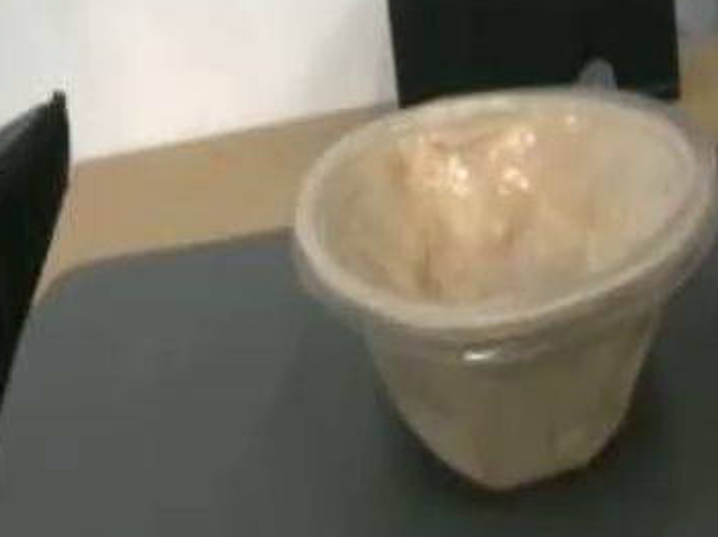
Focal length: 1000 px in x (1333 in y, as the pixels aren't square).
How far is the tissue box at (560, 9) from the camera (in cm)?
67.7
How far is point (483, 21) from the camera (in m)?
0.679
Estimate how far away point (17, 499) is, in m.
0.392
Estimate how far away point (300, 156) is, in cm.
74.7
